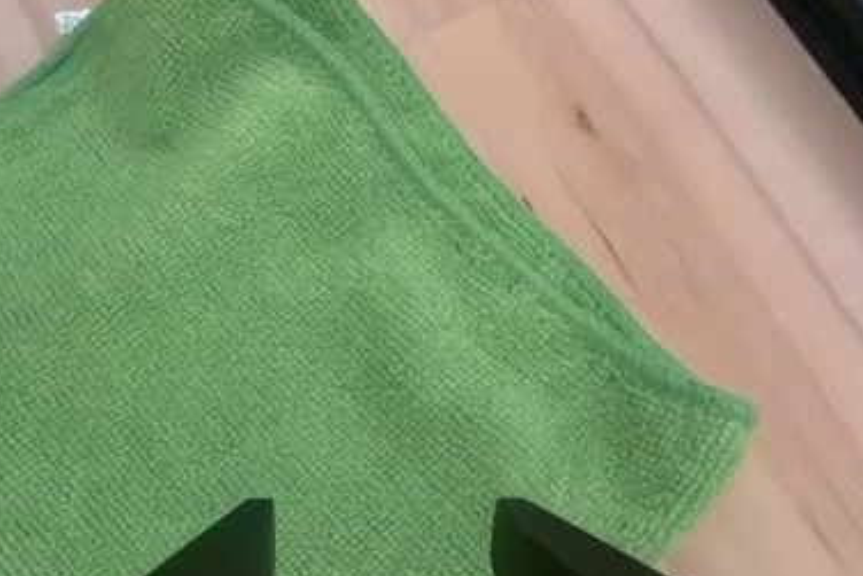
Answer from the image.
Which side edge of the image, left or right, would the green towel at pixel (226, 301) reach if pushed sideways along the longest route out?
1: right
2: left
1
Suppose a camera move to centre the green towel at pixel (226, 301) is too large. Which side of centre will the green towel at pixel (226, 301) end up on, right or left?
1: left
2: right
2
